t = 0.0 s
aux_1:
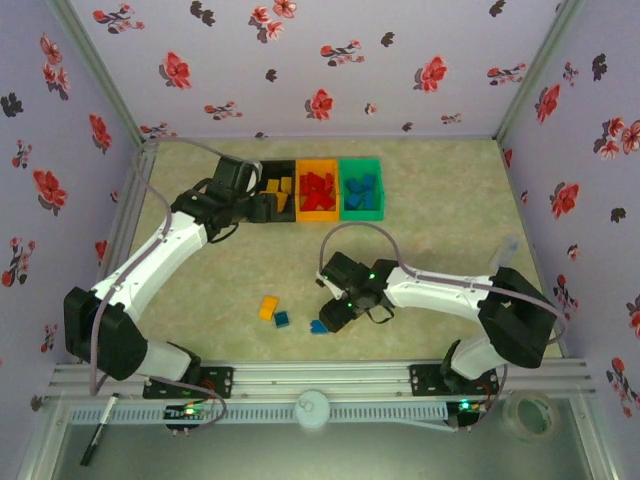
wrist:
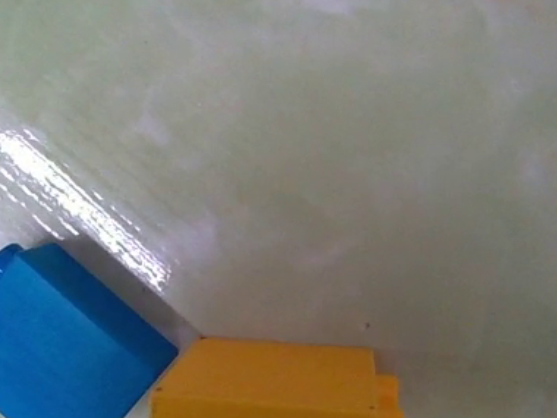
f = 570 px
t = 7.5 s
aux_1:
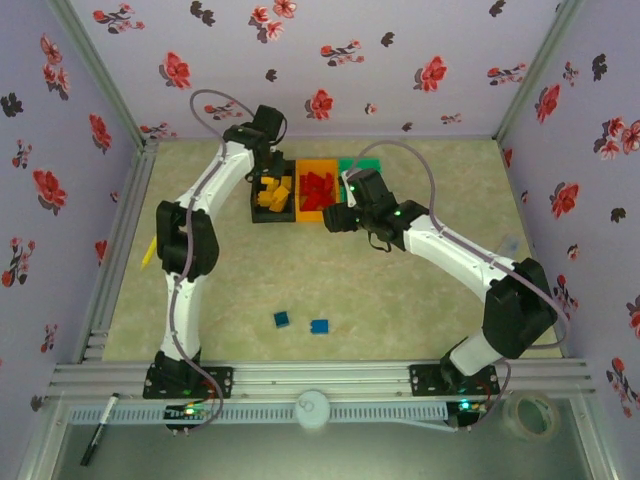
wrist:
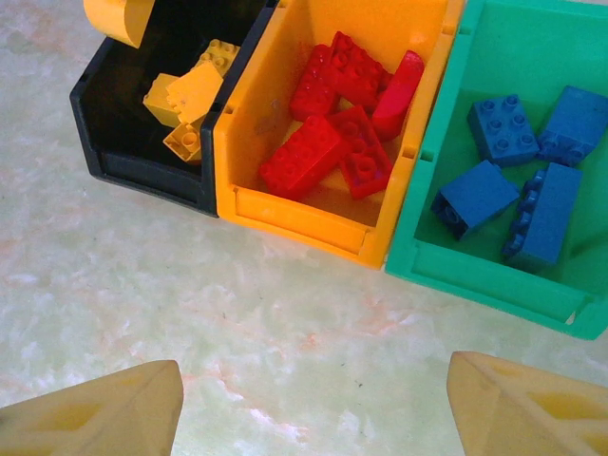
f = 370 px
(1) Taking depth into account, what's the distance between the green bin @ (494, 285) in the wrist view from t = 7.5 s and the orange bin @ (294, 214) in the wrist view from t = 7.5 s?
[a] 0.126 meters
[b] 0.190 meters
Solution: a
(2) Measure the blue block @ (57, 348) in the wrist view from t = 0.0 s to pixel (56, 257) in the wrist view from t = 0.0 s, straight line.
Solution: 0.020 meters
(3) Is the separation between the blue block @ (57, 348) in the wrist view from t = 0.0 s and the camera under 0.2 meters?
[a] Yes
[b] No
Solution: a
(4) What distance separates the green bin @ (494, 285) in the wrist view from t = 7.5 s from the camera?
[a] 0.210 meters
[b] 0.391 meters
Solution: a
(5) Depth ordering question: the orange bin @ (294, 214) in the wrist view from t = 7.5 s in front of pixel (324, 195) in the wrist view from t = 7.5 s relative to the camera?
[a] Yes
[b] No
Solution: a
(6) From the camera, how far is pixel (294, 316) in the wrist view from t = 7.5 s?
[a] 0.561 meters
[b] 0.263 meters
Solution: b
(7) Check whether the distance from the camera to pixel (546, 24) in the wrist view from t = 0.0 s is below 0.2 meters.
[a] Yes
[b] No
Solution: a
